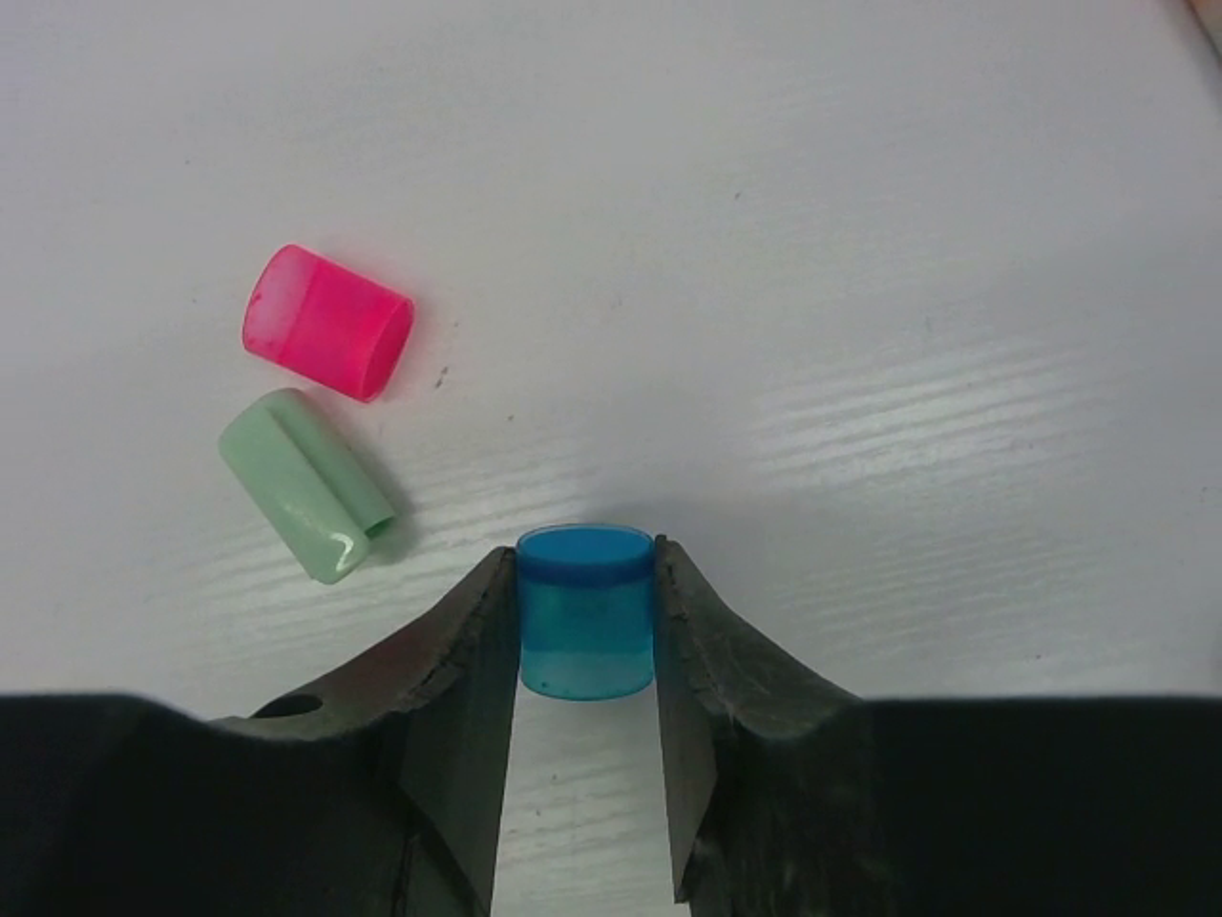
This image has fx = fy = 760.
1. What's the end-to-end length of the green cap at pixel x=291, y=459 in centimeters? Round it. Say it as you would aloud.
four centimetres
2. Can you estimate how wide the green cap at pixel x=291, y=459 actually is in centimeters? Round it. Say it as you would aloud.
two centimetres
3. The pink cap at pixel x=319, y=319 width in centimeters? Round it. Say it as you would aloud.
three centimetres
4. camera to the pink cap at pixel x=319, y=319 distance pls
(in centimeters) Round it. Say it as you would aloud.
sixteen centimetres
